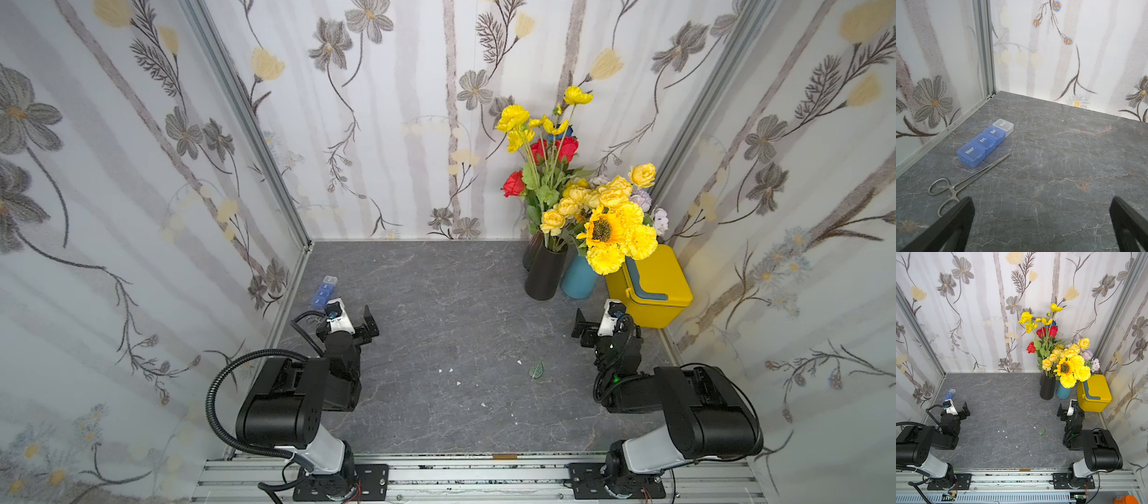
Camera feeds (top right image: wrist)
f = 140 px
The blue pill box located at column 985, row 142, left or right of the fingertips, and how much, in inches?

3.9 left

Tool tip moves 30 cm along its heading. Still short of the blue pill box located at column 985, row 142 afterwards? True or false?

false

